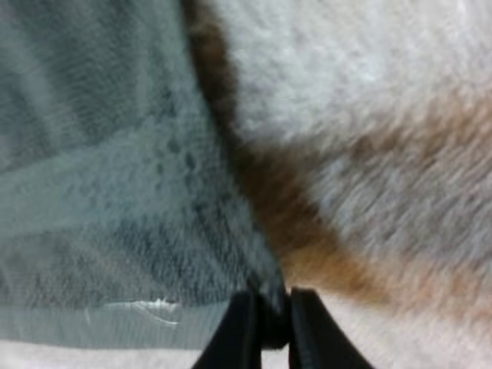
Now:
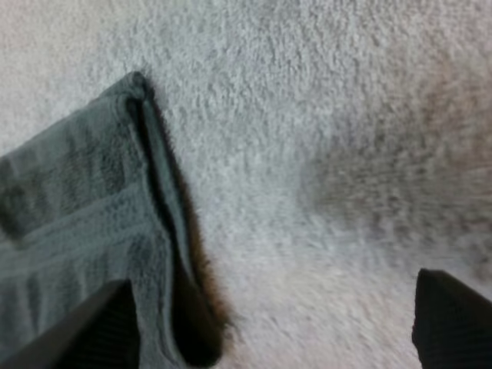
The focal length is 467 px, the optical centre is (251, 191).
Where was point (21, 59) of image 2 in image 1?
out of view
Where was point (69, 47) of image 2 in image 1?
out of view
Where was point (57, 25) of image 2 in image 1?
out of view
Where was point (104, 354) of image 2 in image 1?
on the gripper
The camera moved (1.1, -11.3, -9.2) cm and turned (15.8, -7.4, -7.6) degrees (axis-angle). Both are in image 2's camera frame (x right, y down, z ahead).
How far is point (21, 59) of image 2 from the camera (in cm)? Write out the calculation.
Match in image 1: out of view, so can't triangulate
Depth by eye ≈ 27.4 cm
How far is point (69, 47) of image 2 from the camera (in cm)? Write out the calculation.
Match in image 1: out of view, so can't triangulate
Depth by eye ≈ 24.4 cm
